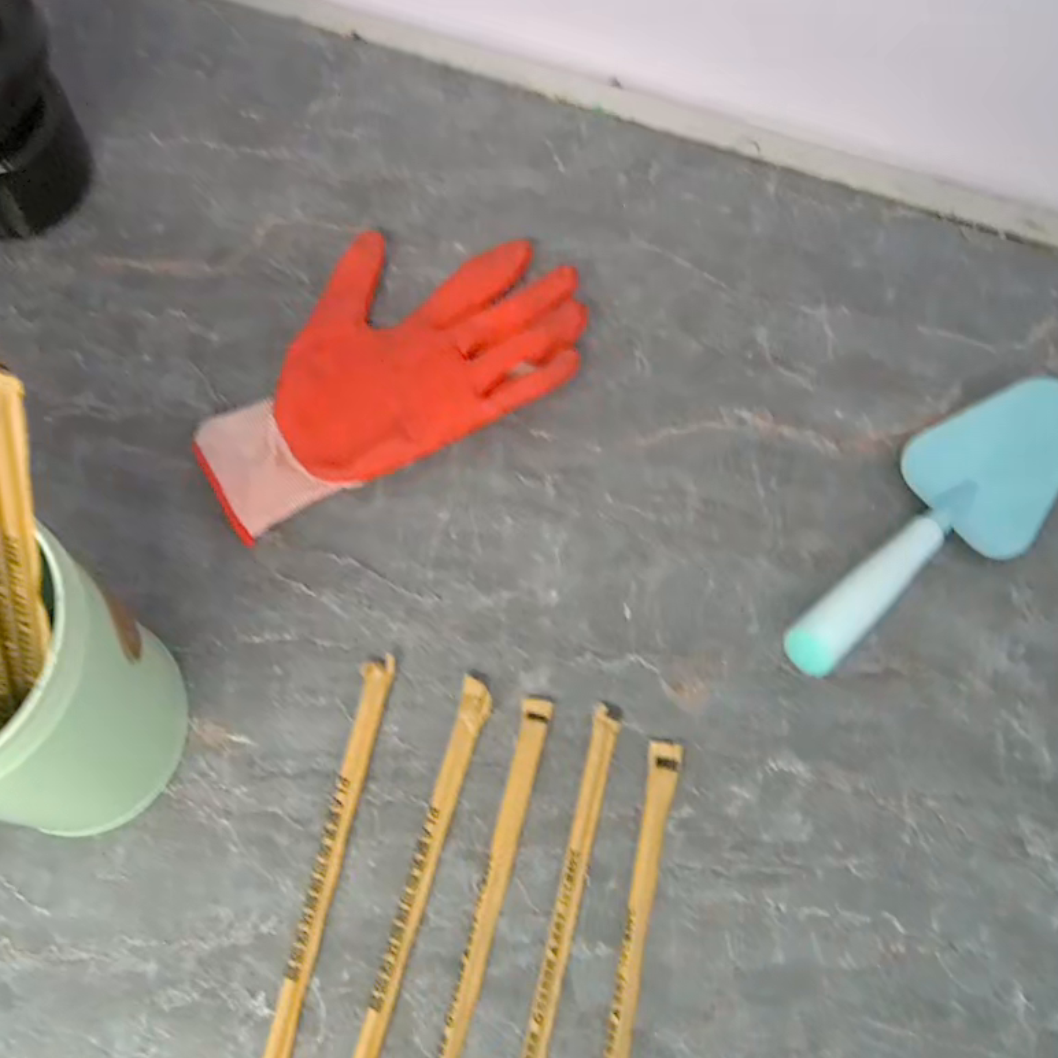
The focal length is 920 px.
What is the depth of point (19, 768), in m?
0.323
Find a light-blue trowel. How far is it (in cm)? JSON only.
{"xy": [984, 463], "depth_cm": 47.8}
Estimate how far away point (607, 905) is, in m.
0.435
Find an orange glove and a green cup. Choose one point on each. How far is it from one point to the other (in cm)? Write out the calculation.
Orange glove: pixel (381, 395), depth ~ 50.0 cm
Green cup: pixel (70, 766), depth ~ 35.6 cm
Offset across the image ~ 20.6 cm
Depth offset = 50.0 - 35.6 = 14.4 cm
Total distance = sqrt(offset across the image**2 + depth offset**2) = sqrt(20.6**2 + 14.4**2) = 25.1 cm
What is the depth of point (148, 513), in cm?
49.7
